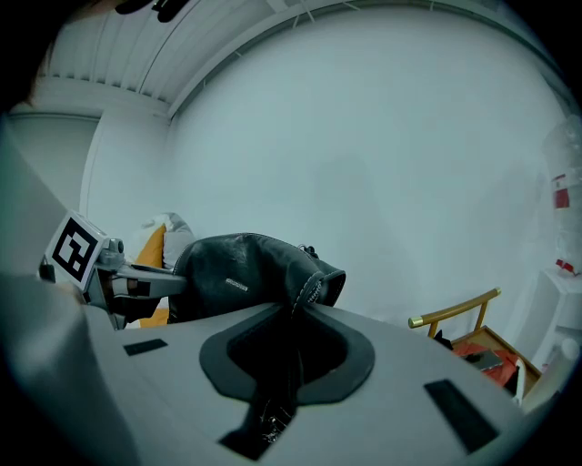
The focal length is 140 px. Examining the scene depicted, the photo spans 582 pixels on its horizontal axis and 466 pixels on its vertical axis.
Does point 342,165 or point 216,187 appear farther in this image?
point 216,187

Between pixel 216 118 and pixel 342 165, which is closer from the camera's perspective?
pixel 342 165

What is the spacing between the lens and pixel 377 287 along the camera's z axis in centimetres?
41.0

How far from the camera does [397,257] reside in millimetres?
378

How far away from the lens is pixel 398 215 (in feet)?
1.22

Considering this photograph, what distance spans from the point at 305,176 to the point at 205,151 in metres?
0.82

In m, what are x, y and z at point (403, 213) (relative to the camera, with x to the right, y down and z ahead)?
(0.351, -0.063, 0.365)

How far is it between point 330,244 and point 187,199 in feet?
3.62

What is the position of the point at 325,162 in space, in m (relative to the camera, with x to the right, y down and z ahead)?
(0.120, -0.261, 0.467)

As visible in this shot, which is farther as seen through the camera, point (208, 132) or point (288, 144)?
point (208, 132)

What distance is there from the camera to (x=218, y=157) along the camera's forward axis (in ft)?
2.40

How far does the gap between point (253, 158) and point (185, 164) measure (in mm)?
852

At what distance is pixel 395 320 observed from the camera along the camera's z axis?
1.241ft

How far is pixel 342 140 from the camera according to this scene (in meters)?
0.43

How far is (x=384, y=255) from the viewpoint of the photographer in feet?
1.31

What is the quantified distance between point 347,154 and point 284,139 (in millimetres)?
286

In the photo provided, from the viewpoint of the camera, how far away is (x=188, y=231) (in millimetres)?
677
